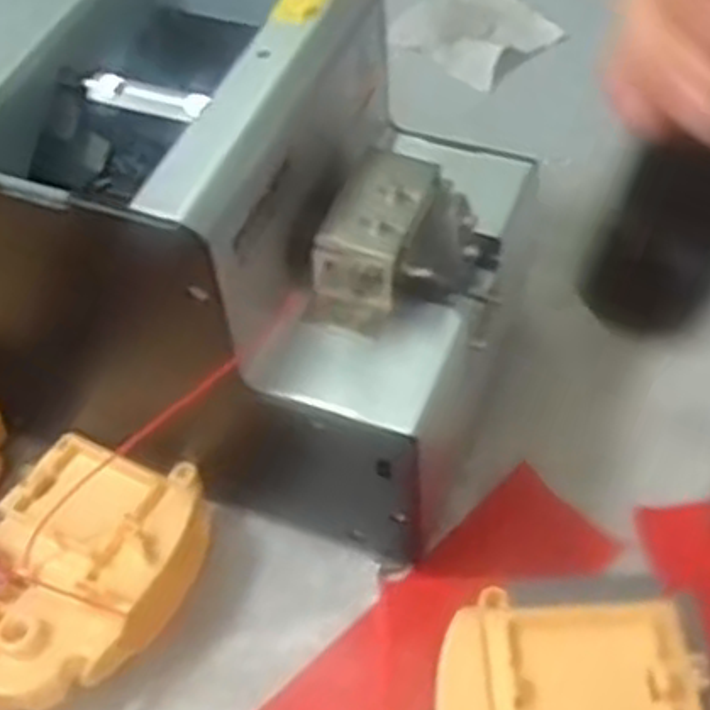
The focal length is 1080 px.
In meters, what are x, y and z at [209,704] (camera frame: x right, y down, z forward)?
(-0.046, 0.110, 0.344)

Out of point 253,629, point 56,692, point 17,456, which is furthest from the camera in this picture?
point 17,456

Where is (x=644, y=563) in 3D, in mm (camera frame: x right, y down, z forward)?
(97, 70, 364)

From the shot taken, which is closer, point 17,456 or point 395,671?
point 395,671

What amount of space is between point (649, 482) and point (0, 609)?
0.223 m

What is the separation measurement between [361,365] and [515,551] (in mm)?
94

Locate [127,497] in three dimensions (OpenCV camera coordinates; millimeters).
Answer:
(-75, 47, 356)

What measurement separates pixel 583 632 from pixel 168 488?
14.3 cm

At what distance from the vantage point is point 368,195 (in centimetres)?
33.4

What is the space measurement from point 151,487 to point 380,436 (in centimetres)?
9.1

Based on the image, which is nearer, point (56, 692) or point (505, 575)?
point (56, 692)

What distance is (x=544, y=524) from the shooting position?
0.374m

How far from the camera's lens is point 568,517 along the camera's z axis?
1.234ft

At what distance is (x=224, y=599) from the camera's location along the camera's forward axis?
366 millimetres

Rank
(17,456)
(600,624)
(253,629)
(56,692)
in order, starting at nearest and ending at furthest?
1. (600,624)
2. (56,692)
3. (253,629)
4. (17,456)

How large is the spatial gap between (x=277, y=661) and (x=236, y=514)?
0.057m

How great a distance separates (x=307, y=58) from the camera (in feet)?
1.061

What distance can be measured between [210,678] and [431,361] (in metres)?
0.126

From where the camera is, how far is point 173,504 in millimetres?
354

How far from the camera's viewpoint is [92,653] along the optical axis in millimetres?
329

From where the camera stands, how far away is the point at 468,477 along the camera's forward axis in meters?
0.381

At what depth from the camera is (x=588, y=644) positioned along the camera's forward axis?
28.9 centimetres

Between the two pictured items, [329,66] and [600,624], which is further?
[329,66]
